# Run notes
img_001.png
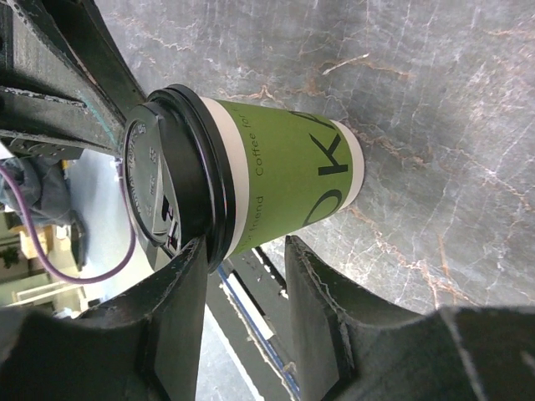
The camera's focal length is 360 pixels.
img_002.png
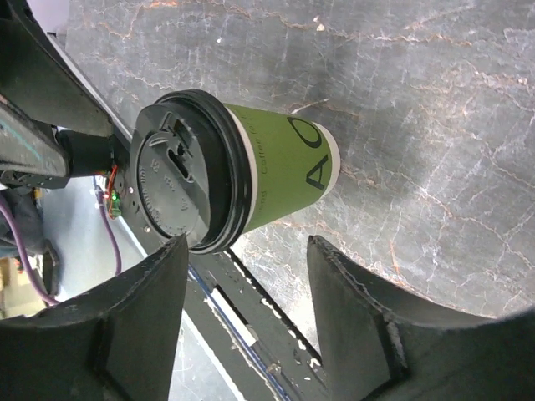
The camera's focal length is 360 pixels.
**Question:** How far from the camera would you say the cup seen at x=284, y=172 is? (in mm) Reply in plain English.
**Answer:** It's roughly 201 millimeters from the lens.

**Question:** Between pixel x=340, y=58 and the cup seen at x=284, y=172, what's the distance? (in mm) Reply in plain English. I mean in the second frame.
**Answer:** It's about 100 millimeters.

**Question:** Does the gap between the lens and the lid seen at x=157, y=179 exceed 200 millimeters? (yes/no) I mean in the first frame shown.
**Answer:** No.

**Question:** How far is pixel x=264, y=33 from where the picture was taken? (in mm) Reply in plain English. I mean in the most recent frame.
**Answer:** Maybe 288 millimeters.

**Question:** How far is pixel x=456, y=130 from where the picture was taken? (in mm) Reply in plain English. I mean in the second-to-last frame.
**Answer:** 176 millimeters, roughly.

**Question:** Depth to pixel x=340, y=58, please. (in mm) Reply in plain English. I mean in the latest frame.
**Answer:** That's 246 millimeters.

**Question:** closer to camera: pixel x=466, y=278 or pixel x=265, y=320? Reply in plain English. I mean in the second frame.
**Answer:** That's pixel x=466, y=278.

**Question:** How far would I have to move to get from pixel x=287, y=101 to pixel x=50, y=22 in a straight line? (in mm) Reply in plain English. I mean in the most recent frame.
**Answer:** approx 555 millimeters

